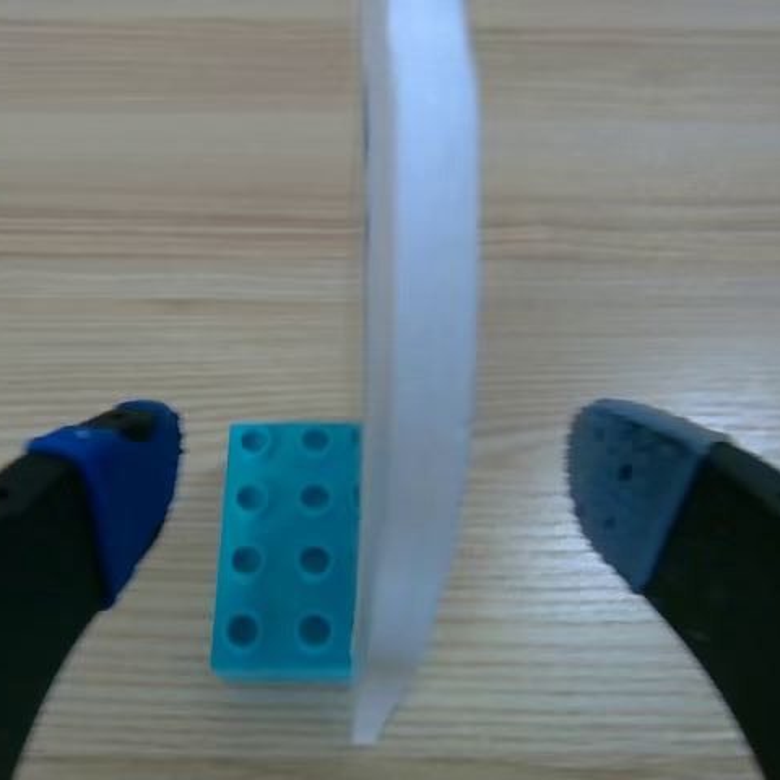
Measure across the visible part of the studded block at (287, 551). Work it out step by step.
True span ≈ 5.9 cm
Endpoints: (280, 679), (296, 423)
Span in pixels = √((296 − 280)² + (679 − 423)²) = 256 px
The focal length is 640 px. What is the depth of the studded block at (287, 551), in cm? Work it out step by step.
Depth = focal length × true span ÷ span in pixels = 640 × 5.9 ÷ 256 = 14.8 cm
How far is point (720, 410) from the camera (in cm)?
20.5
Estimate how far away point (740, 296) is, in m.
0.230
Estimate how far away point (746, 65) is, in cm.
30.6
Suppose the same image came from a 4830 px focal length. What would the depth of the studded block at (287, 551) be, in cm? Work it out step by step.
Depth = focal length × true span ÷ span in pixels = 4830 × 5.9 ÷ 256 = 111.3 cm
